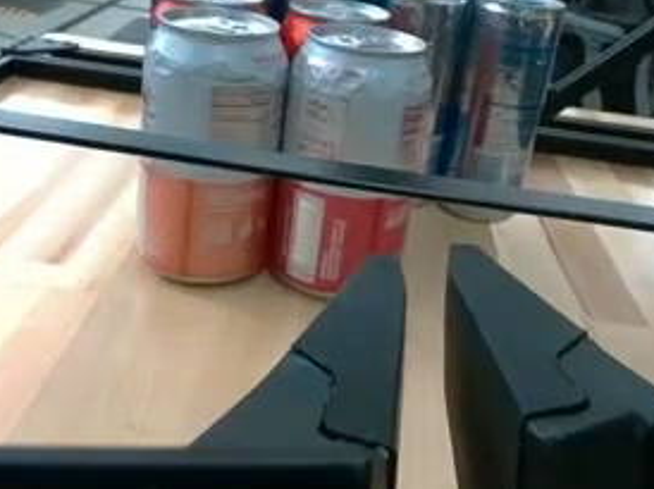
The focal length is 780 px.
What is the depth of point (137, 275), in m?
0.46
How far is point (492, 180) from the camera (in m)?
0.47
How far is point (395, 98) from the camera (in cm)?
35.2
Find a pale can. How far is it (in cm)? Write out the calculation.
Location: (514, 17)
Edges: (462, 79), (544, 93)
Size in pixels = √((544 − 462)² + (93 − 79)²) = 83 px
Physical size ≈ 5.0 cm
Distance from the camera = focal length × physical size ÷ size in pixels = 780 × 5.0 ÷ 83 = 47.0 cm
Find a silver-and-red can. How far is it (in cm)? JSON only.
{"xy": [313, 10], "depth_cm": 40.1}
